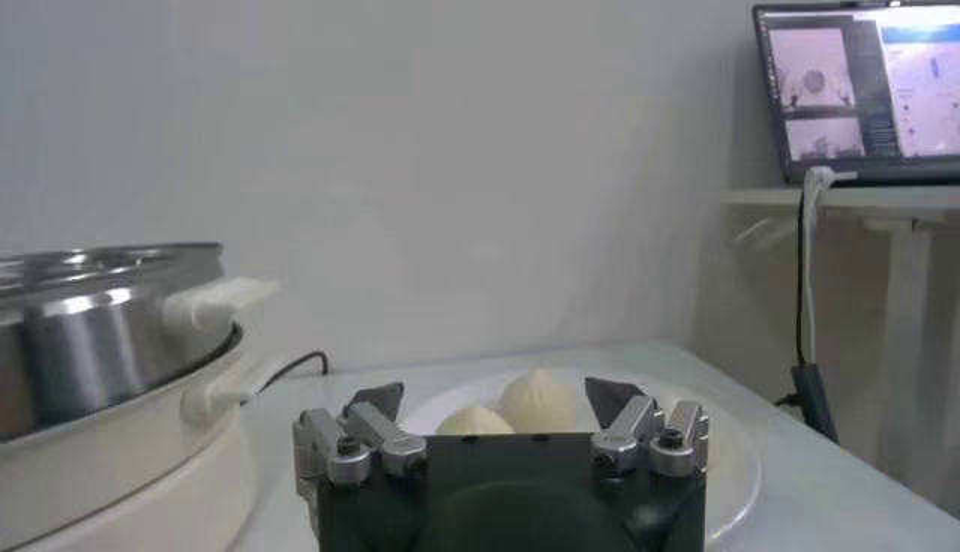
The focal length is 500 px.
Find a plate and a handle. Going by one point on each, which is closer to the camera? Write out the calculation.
Plate: at (735, 474), depth ≈ 38.7 cm
Handle: at (201, 308), depth ≈ 30.6 cm
Compare the depths: 30.6 < 38.7
Closer: handle
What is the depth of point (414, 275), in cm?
72.1
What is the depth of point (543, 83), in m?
0.703
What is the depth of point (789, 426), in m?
0.481
